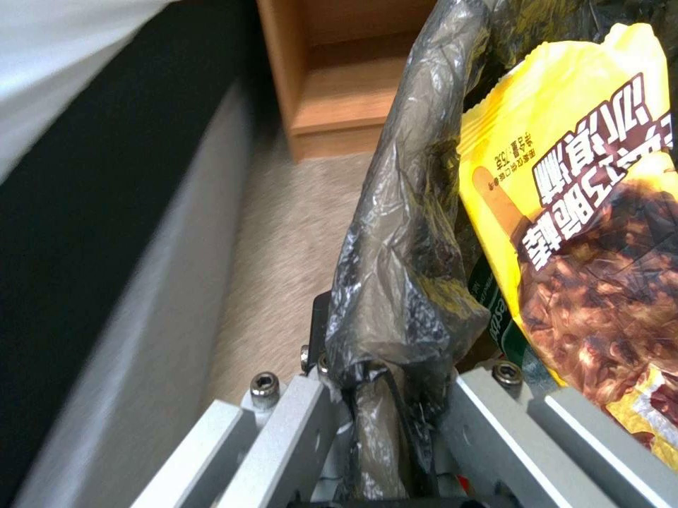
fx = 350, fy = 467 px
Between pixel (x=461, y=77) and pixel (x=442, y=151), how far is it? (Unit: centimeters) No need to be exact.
Approx. 2 centimeters
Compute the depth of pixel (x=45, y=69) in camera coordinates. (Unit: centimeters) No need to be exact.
Approx. 19 centimeters
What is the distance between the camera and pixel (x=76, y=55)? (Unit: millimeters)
Approx. 209 millimeters
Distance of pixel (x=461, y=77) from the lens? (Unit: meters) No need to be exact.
Approx. 0.12 meters
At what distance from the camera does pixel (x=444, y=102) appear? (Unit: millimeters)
Approx. 121 millimeters
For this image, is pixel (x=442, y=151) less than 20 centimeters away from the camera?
Yes
